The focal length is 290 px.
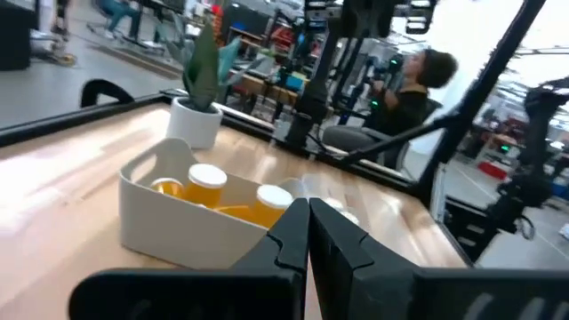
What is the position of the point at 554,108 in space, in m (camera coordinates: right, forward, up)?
(0.698, 0.742, 0.139)

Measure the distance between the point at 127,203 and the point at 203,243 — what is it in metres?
0.083

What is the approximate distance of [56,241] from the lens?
0.917 ft

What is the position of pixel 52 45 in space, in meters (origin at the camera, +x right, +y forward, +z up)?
(-2.839, 3.462, 1.417)

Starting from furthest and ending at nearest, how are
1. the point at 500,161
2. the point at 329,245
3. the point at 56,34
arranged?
the point at 500,161
the point at 56,34
the point at 329,245

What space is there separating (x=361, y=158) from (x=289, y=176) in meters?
0.252

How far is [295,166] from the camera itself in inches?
26.65

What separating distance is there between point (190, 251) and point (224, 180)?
9.2cm

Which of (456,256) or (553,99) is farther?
(553,99)

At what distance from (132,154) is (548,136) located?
983 millimetres

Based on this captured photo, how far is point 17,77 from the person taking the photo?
2691 millimetres

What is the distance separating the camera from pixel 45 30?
349.0cm

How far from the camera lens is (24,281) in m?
0.237

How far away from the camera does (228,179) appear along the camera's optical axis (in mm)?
393

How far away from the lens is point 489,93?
67.3 centimetres

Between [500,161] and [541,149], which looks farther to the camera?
[500,161]

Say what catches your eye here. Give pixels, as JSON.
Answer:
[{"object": "person", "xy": [418, 84]}]

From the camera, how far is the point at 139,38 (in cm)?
494.2
